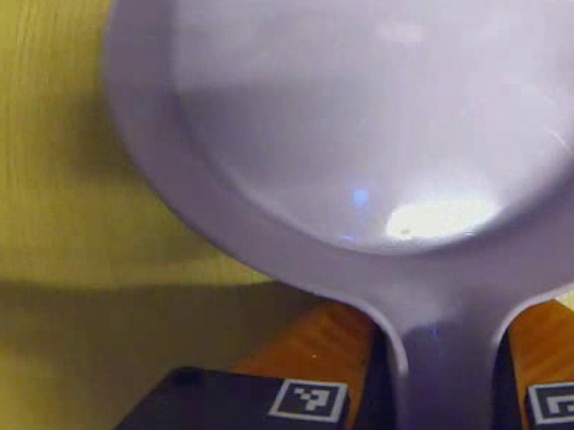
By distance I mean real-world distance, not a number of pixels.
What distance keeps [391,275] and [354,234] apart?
22 millimetres

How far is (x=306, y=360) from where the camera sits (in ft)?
0.361

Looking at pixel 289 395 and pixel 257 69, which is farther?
pixel 257 69

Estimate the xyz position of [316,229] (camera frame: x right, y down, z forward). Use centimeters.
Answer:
(0.9, 0.5, 15.4)

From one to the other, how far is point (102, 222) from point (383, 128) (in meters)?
0.120

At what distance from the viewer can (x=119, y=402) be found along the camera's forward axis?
18.8cm

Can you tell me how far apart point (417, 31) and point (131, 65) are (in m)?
0.101

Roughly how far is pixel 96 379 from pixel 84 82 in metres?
0.143

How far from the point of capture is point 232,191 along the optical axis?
0.153 m

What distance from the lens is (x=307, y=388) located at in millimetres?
91

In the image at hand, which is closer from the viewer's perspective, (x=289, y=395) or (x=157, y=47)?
(x=289, y=395)

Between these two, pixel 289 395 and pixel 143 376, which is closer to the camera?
pixel 289 395

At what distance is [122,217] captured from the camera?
0.184 metres

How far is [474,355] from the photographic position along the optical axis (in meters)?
0.108

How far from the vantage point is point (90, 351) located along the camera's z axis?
18.8cm

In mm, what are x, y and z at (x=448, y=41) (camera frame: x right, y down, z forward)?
(56, -70, 148)

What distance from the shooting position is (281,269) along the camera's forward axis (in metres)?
0.128

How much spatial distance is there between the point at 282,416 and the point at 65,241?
140 mm

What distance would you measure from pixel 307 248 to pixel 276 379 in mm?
58

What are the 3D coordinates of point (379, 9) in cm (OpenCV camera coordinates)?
(3.0, -8.3, 15.0)

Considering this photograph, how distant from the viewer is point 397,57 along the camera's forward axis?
151mm
